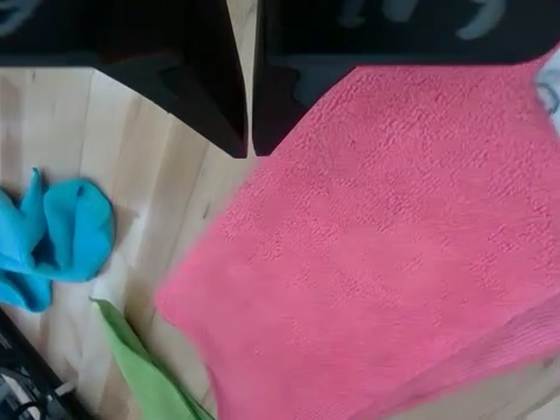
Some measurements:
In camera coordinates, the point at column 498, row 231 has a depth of 16.4 centimetres.
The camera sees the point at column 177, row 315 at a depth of 32.0 centimetres.
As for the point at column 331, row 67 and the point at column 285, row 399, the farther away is the point at column 285, row 399.
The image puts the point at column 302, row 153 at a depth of 20.8 centimetres.
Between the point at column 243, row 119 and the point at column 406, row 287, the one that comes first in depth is the point at column 243, row 119.
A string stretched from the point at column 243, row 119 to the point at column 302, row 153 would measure 11.8 centimetres.
